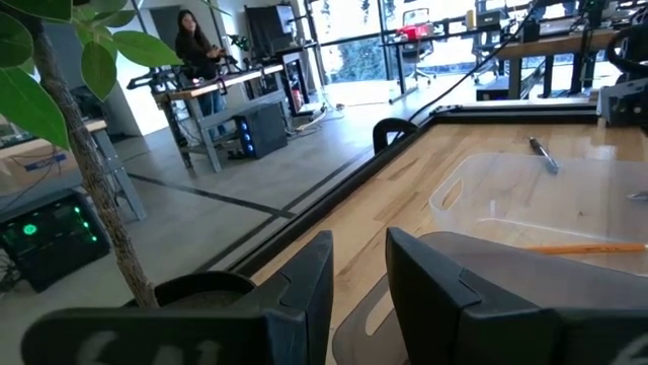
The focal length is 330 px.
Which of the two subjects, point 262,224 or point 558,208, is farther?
point 262,224

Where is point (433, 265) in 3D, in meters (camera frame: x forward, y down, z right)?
(0.077, 0.018, 0.025)

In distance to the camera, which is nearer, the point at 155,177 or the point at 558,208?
the point at 558,208

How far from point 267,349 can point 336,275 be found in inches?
13.41

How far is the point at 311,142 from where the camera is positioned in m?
3.664

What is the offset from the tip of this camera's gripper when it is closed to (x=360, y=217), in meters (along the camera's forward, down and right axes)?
(0.358, 0.025, 0.038)

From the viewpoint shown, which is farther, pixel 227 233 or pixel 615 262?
pixel 227 233

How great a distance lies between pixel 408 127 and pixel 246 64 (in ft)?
10.834

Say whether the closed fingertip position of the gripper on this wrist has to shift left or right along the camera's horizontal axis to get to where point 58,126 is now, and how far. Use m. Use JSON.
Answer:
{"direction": "left", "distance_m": 0.111}

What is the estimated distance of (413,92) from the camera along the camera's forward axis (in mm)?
4317

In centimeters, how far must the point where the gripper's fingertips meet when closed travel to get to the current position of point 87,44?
18.7

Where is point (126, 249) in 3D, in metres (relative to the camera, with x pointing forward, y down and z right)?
(0.171, 0.033, -0.105)

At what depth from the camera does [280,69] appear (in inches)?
144.50

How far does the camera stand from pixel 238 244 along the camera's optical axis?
2043 mm

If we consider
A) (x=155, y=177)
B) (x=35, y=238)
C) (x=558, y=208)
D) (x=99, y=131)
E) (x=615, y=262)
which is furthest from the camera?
(x=155, y=177)

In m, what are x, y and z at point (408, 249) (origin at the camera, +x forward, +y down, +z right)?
(0.087, 0.017, 0.022)

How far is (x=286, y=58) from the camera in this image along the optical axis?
3.910 metres

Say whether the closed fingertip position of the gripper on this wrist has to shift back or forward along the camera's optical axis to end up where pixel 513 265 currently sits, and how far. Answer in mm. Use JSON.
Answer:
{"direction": "forward", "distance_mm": 215}

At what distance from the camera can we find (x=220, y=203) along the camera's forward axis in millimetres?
2668

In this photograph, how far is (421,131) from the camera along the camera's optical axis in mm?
721

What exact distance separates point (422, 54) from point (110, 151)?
361.0 centimetres

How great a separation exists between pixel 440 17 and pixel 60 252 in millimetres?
4370

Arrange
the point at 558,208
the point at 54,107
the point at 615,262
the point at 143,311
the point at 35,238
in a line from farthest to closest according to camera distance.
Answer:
1. the point at 35,238
2. the point at 558,208
3. the point at 615,262
4. the point at 54,107
5. the point at 143,311

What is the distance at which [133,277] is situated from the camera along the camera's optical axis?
17.4 cm

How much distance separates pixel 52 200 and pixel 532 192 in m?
2.799

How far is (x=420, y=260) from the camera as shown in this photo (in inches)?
3.14

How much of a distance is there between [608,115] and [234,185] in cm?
286.8
